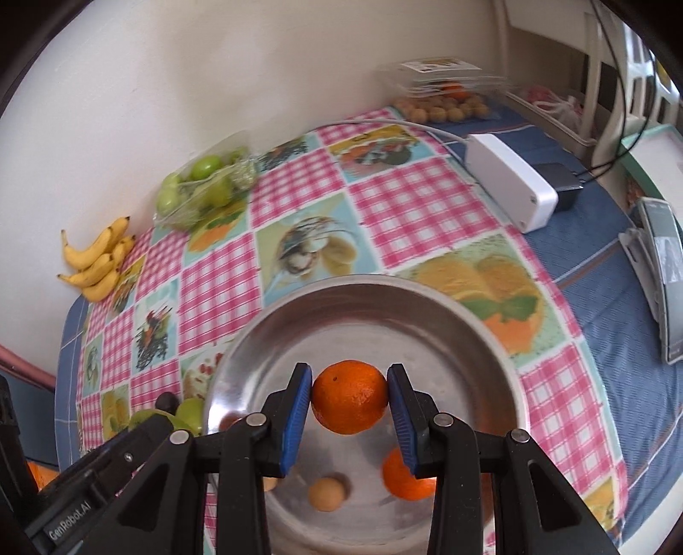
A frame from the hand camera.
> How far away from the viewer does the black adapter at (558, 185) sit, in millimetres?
About 174 millimetres.
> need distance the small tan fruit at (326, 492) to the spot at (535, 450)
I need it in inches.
About 6 inches.
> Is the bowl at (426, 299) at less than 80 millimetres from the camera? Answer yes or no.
No.
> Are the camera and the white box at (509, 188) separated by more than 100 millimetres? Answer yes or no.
Yes.
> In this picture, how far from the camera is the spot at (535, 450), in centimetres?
About 6 centimetres.
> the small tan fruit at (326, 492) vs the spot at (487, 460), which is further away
The small tan fruit at (326, 492).
